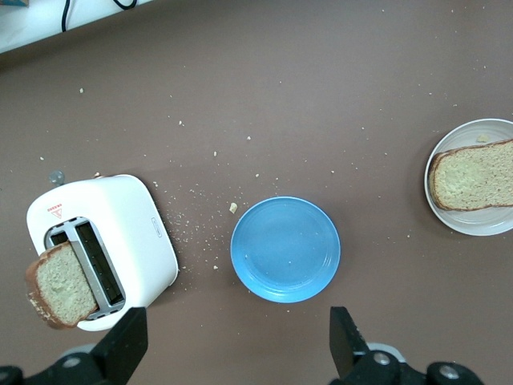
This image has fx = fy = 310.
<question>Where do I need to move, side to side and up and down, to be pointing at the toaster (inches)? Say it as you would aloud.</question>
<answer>left eight inches and up zero inches</answer>
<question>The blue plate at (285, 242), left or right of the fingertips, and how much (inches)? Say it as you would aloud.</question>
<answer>right two inches</answer>
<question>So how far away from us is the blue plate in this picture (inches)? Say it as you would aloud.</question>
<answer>twenty-three inches</answer>
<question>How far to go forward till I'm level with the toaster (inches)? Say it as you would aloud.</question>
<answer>eleven inches</answer>
